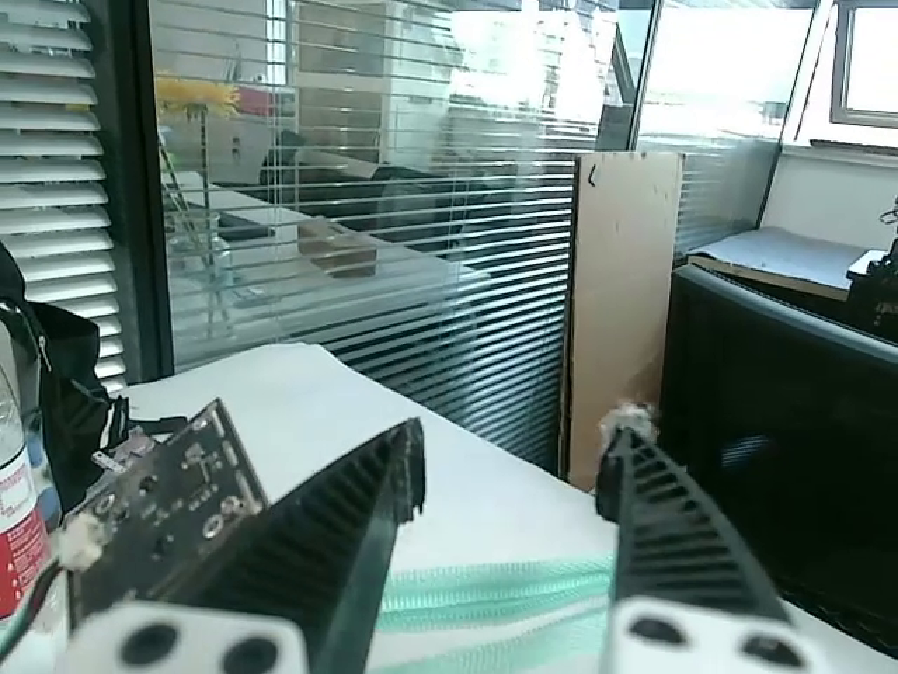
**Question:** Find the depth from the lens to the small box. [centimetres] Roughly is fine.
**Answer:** Roughly 84 centimeters.

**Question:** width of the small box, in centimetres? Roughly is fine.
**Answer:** About 6 centimeters across.

